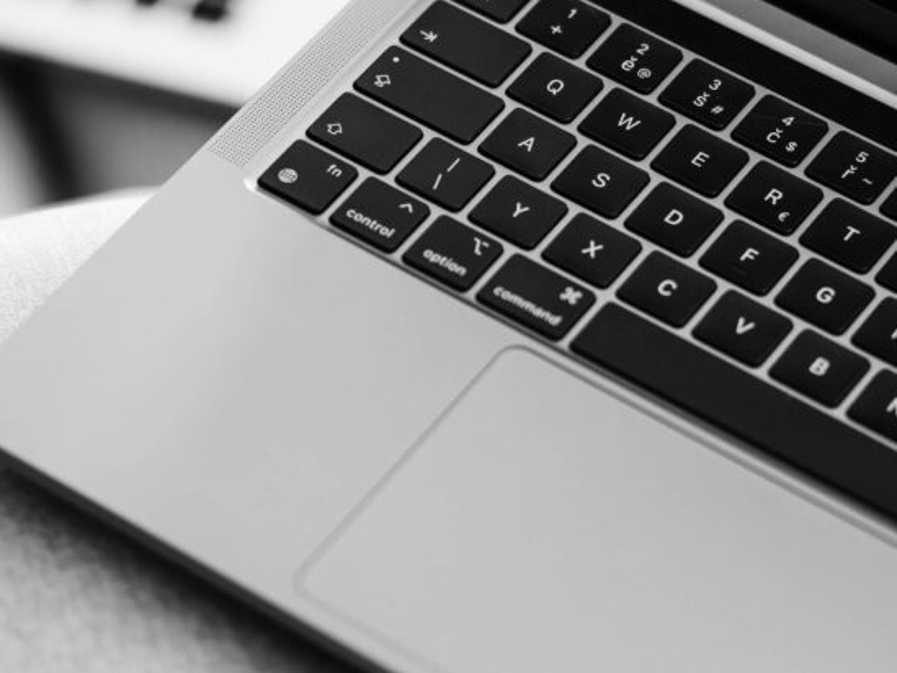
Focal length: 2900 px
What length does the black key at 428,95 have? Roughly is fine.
3 centimetres
